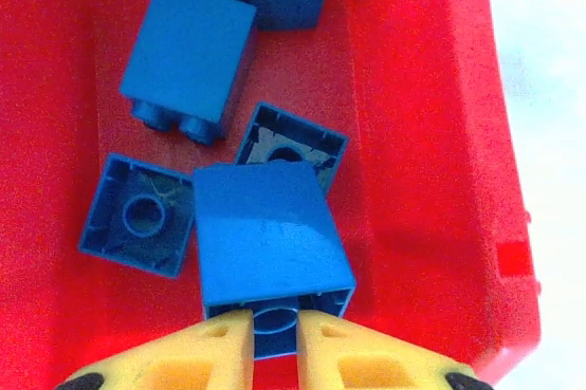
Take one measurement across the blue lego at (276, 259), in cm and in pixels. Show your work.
Physical size ≈ 4.8 cm
Opposite edges: (269, 163), (283, 354)
Size in the image = √((283 − 269)² + (354 − 163)²) = 192 px
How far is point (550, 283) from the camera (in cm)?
15.8
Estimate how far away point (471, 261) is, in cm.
8.5
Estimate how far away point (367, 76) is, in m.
0.15
